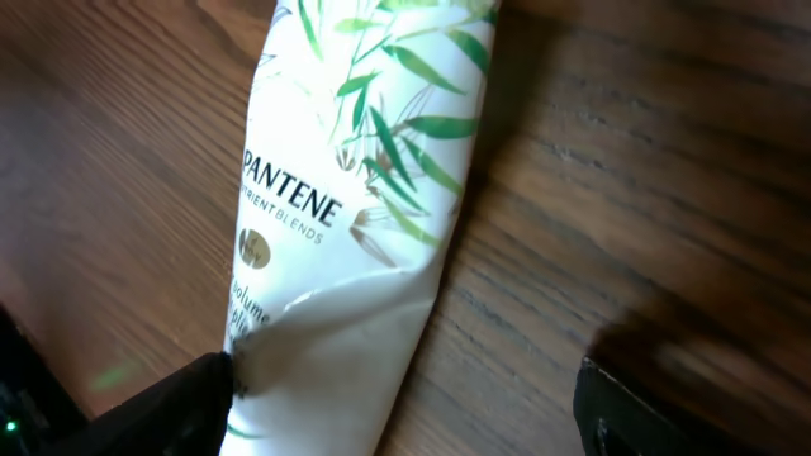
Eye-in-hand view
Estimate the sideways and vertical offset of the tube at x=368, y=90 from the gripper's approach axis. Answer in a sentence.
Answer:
You'd move 0.6 cm left and 6.2 cm up.
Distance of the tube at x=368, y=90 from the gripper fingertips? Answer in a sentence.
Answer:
I'd put it at 6.3 cm.
